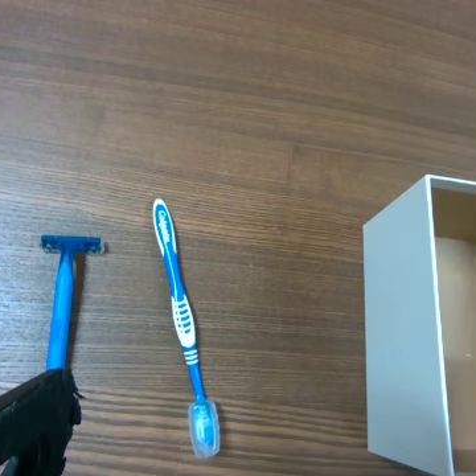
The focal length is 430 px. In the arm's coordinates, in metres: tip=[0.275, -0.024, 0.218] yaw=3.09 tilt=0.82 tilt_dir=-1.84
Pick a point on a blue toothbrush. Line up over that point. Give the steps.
Blue toothbrush: at (201, 409)
Spot straight below the gripper: (205, 390)
Offset right in the picture ≈ -0.002 m
Offset up in the picture ≈ -0.012 m
Picture right, in the arm's axes = (cos(yaw), sin(yaw)) = (cos(3.09), sin(3.09)) = (-0.999, 0.052)
Picture up, in the arm's axes = (-sin(yaw), cos(yaw)) = (-0.052, -0.999)
Move = offset right * picture right + offset up * picture up = -0.002 * (-0.999, 0.052) + (-0.012) * (-0.052, -0.999) = (0.003, 0.012) m
New position = tip + move = (0.275, -0.024) + (0.003, 0.012) = (0.278, -0.012) m
Length of the move = sqrt(0.003^2 + 0.012^2) = 0.012 m
Lined up already (within 0.02 m)? 0.012 < 0.02, so yes
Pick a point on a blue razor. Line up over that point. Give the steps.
Blue razor: at (66, 245)
Spot straight below the gripper: (205, 390)
Offset right in the picture ≈ -0.105 m
Offset up in the picture ≈ 0.095 m
Picture right, in the arm's axes = (cos(yaw), sin(yaw)) = (cos(3.09), sin(3.09)) = (-0.999, 0.052)
Picture up, in the arm's axes = (-sin(yaw), cos(yaw)) = (-0.052, -0.999)
Move = offset right * picture right + offset up * picture up = -0.105 * (-0.999, 0.052) + 0.095 * (-0.052, -0.999) = (0.100, -0.100) m
New position = tip + move = (0.275, -0.024) + (0.100, -0.100) = (0.375, -0.124) m
Length of the move = sqrt(0.100^2 + (-0.100)^2) = 0.141 m
Lined up already (within 0.02 m)? 0.141 >= 0.02, so no
